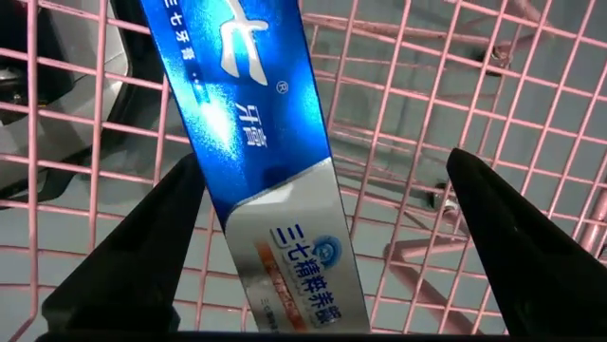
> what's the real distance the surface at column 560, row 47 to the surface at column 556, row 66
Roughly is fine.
approximately 4 centimetres
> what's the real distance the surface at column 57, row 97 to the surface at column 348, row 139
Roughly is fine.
approximately 58 centimetres
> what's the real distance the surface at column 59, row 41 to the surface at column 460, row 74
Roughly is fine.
approximately 79 centimetres
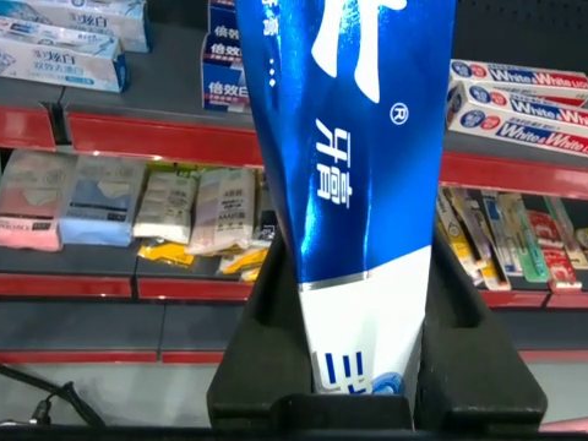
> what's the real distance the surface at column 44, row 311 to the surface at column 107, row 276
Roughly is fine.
approximately 47 centimetres
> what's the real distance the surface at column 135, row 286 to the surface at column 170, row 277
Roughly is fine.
approximately 6 centimetres
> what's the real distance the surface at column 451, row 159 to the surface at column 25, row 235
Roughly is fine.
approximately 70 centimetres
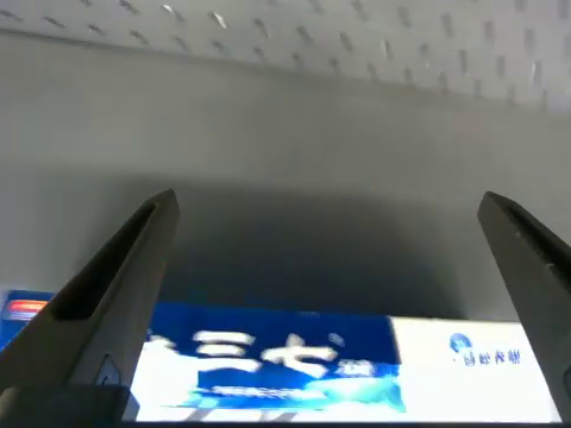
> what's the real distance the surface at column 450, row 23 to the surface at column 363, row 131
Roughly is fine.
approximately 8 centimetres
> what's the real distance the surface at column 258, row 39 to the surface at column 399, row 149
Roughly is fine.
approximately 11 centimetres
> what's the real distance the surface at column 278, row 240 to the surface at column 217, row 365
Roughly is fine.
approximately 9 centimetres
